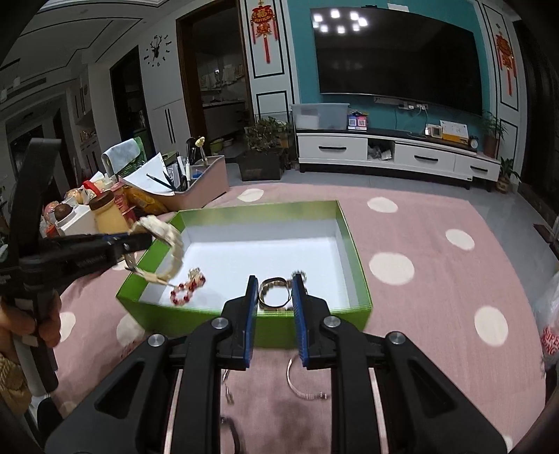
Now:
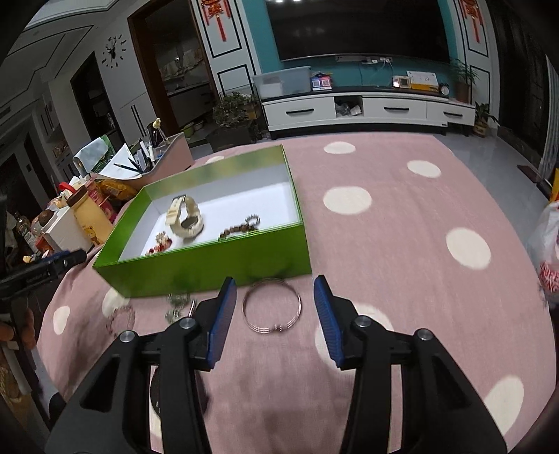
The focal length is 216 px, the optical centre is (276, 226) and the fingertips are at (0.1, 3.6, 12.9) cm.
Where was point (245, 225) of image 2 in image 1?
[291, 281]
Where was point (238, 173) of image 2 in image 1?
[286, 218]
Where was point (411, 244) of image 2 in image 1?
[445, 320]
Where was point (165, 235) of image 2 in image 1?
[200, 272]
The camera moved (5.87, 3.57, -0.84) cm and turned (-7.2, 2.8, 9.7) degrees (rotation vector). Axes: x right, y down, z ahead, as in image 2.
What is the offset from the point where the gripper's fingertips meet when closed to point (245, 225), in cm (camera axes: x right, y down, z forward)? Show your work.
In image 1: (291, 281)
Lens distortion: small
Without the rotation = (291, 281) rotated by (7.2, -2.8, -9.7) degrees = (287, 251)
Disparity in x = 287 - 245 = 42 px
Pixels from centre = 287 - 276 = 11 px
Depth = (focal length * move right - pixels from centre * move ahead) / disparity = (216 * 5.87 - 11 * (-0.84)) / 42 = (1267.92 - (-9.24)) / 42 = 1277.16 / 42 = 30.4 cm
Right of the camera = (x - centre x) * depth / focal length = (245 - 276) * 30.4 / 216 = -4.4 cm
Down from the camera = (y - centre y) * depth / focal length = (225 - 226) * 30.4 / 216 = -0.1 cm
From the fingertips = (right, down, depth) - fingertips = (-4.4, -0.1, 30.4) - (0.1, 3.6, 12.9) = (-4.5, -3.7, 17.5) cm
Between the fingers? no
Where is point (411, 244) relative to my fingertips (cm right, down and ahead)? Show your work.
In image 1: (445, 320)
Lens distortion: too large to triangulate
Depth by eye ≈ 22.0 cm
Right of the camera ≈ 16.0 cm
Down from the camera ≈ 2.1 cm
From the fingertips = (right, down, depth) - fingertips = (16.0, 2.1, 22.0) - (0.1, 3.6, 12.9) = (15.9, -1.5, 9.1) cm
Between the fingers? no
